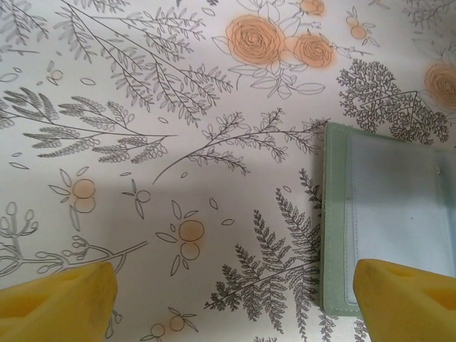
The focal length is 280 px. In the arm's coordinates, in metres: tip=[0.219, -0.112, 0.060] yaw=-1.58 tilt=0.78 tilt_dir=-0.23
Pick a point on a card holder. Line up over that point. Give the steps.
Card holder: at (385, 206)
Where the gripper would land: (215, 269)
Offset right in the picture ≈ 0.100 m
Offset up in the picture ≈ 0.032 m
Picture right, in the arm's axes = (cos(yaw), sin(yaw)) = (cos(-1.58), sin(-1.58)) = (-0.009, -1.000)
Picture up, in the arm's axes = (-sin(yaw), cos(yaw)) = (1.000, -0.009)
Move = offset right * picture right + offset up * picture up = 0.100 * (-0.009, -1.000) + 0.032 * (1.000, -0.009) = (0.031, -0.100) m
Goal = tip + move = (0.219, -0.112) + (0.031, -0.100) = (0.250, -0.212) m
Length of the move = sqrt(0.031^2 + (-0.100)^2) = 0.105 m
Already lined up (within 0.02 m)? 0.105 >= 0.02, so no
